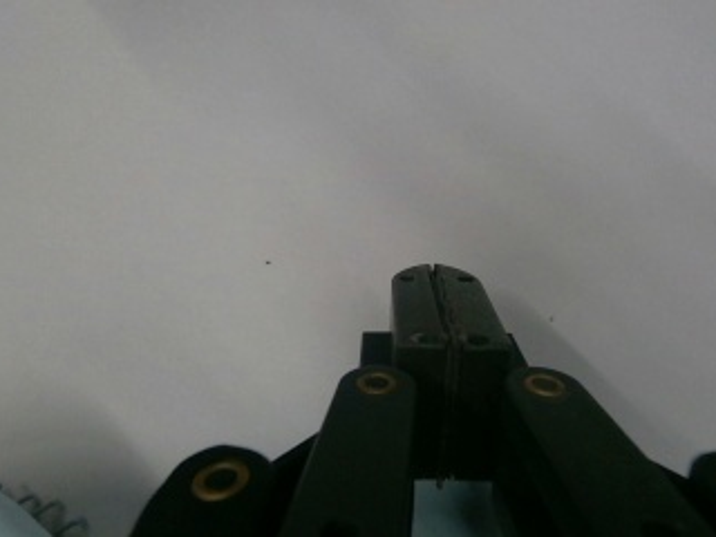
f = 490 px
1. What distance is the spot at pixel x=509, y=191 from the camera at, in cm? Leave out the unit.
13.6
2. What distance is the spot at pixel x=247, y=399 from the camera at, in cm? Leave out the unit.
12.8
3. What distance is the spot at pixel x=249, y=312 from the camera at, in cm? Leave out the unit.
13.5
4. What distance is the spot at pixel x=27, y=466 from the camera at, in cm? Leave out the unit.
12.9
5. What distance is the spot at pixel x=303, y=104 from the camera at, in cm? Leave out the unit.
15.3
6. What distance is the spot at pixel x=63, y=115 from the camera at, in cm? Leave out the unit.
16.2
